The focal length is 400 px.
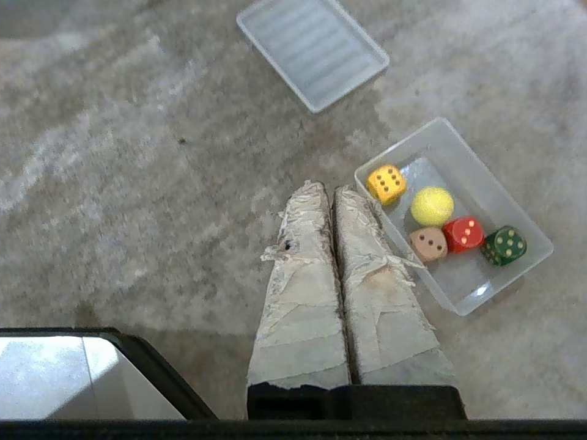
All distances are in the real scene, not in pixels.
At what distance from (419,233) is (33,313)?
2.140ft

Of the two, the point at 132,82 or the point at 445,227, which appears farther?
the point at 132,82

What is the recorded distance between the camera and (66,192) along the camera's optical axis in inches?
28.24

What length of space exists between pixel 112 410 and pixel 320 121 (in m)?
0.550

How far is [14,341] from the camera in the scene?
40.2 cm

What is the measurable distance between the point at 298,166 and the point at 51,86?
0.523 metres

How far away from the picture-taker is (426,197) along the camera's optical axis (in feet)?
2.022

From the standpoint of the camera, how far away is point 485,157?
68.8 cm

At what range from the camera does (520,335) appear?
61.3 centimetres

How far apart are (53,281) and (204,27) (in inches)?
22.06

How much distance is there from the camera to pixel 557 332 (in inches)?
24.10

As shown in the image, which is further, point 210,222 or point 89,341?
point 210,222

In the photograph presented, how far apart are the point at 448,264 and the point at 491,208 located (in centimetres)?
11.5

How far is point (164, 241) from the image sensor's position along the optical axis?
0.682 metres

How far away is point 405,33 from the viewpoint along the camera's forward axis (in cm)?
76.3

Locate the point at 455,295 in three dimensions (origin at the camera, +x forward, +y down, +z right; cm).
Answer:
(62.8, 12.1, 25.9)

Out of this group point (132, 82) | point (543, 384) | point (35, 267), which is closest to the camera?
point (543, 384)

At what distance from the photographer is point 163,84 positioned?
76.4 centimetres

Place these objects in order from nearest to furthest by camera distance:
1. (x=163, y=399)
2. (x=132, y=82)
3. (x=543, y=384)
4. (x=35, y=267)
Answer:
(x=163, y=399), (x=543, y=384), (x=35, y=267), (x=132, y=82)

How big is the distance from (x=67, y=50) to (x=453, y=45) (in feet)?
2.519

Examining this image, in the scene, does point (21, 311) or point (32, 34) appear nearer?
point (21, 311)

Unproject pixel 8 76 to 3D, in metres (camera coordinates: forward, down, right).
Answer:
(0.792, -0.290, -0.576)

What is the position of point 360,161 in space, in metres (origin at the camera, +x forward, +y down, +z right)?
(0.698, -0.103, 0.118)
